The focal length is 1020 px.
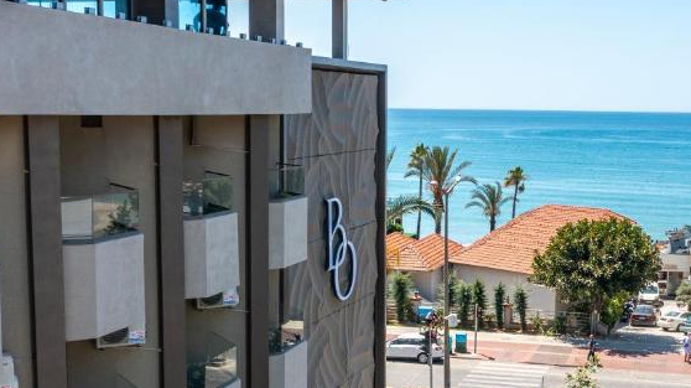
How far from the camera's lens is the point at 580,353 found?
43.9 m

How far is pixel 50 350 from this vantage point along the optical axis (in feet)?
37.6

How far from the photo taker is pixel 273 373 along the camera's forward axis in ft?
56.2

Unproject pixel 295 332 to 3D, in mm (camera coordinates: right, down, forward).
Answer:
(-887, 2476, 18224)

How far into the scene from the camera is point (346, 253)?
71.1ft

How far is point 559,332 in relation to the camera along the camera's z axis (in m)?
47.6

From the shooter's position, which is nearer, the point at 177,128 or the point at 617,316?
the point at 177,128

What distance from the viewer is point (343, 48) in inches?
870

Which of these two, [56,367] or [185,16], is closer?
[56,367]

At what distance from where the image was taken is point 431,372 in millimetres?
38175

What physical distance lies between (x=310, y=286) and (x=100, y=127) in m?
7.61

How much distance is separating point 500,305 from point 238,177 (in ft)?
115

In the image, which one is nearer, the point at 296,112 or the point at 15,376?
the point at 15,376

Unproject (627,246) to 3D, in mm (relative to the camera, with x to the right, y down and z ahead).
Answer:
(12343, 2264, 43718)

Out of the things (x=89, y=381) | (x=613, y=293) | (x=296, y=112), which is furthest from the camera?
(x=613, y=293)

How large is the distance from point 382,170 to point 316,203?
413 cm

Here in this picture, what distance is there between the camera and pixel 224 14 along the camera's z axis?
1674 cm

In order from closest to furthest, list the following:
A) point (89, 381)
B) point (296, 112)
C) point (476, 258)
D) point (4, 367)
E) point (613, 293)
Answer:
point (4, 367), point (89, 381), point (296, 112), point (613, 293), point (476, 258)

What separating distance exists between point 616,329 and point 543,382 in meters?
10.8

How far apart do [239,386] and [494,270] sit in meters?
36.4

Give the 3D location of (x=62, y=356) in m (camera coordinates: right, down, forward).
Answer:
(-3.14, 1.81, 11.62)

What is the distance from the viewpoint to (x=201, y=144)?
50.7 feet

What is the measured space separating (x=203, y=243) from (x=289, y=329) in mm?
4124
